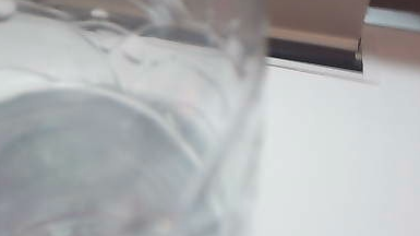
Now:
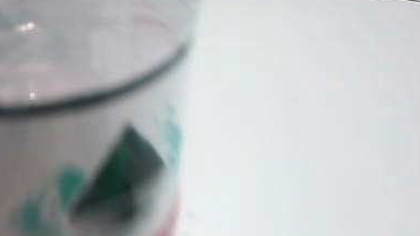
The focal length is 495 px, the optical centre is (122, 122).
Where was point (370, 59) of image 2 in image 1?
[320, 153]
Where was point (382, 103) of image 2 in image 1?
[335, 209]
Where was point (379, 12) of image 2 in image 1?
[327, 95]
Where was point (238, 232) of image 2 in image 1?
out of view
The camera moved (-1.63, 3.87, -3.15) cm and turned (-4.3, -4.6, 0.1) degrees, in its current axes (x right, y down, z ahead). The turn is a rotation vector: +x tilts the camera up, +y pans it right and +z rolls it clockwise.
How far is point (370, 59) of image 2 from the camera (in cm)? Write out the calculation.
Match in image 1: (320, 153)
Lens distortion: small
Without the rotation = (320, 153) rotated by (4.3, 4.6, -0.1) degrees = (367, 116)
Disparity in y = 116 - 59 = 57 px
Pixels from centre = 116 - 122 = -6 px
Depth = (focal length * move down - pixels from centre * move ahead) / disparity = (495 * 3.87 - (-6) * (-3.15)) / 57 = (1915.65 - 18.9) / 57 = 1896.75 / 57 = 33.3 cm
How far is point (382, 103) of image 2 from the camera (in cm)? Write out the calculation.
Match in image 1: (335, 209)
Lens distortion: small
Without the rotation = (335, 209) rotated by (4.3, 4.6, -0.1) degrees = (381, 173)
Disparity in y = 173 - 103 = 70 px
Pixels from centre = 173 - 122 = 51 px
Depth = (focal length * move down - pixels from centre * move ahead) / disparity = (495 * 3.87 - 51 * (-3.15)) / 70 = (1915.65 - (-160.65)) / 70 = 2076.3 / 70 = 29.7 cm
